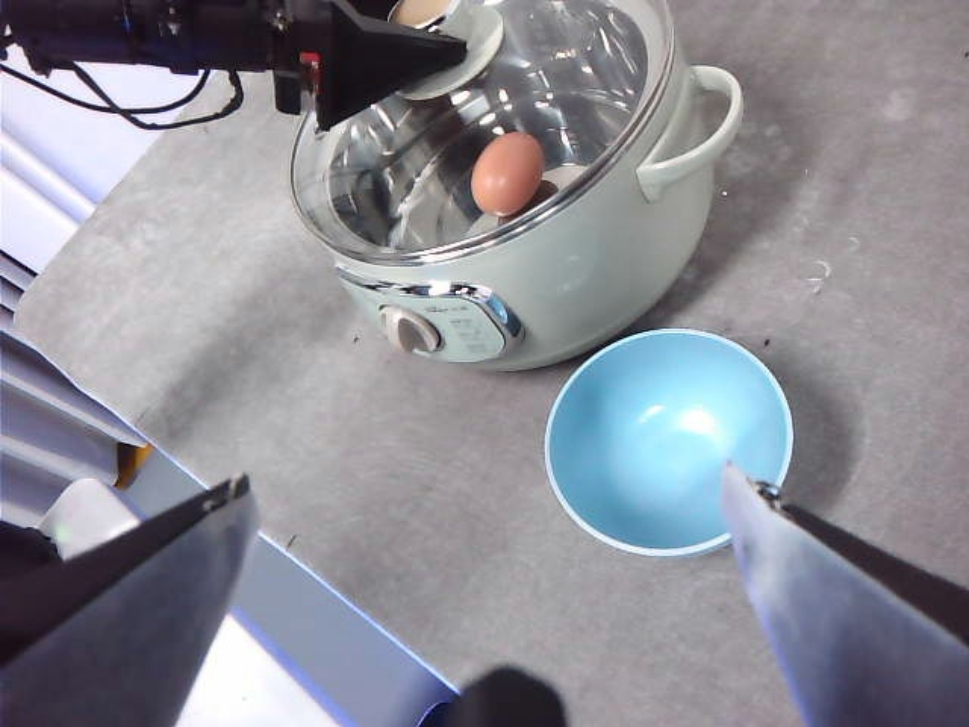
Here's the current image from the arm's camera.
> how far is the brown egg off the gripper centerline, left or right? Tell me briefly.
That's 0.4 in to the right.
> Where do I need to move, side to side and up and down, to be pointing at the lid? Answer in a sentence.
Move 2.0 in to the right and 3.0 in up to align with the lid.
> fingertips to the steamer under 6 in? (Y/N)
N
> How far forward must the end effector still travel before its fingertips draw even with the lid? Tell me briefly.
Still 14.2 in.
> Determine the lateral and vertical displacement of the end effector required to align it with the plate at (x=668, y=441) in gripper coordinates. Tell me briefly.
Go 3.8 in to the right and 4.2 in down.
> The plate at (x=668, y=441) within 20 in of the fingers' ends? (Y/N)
Y
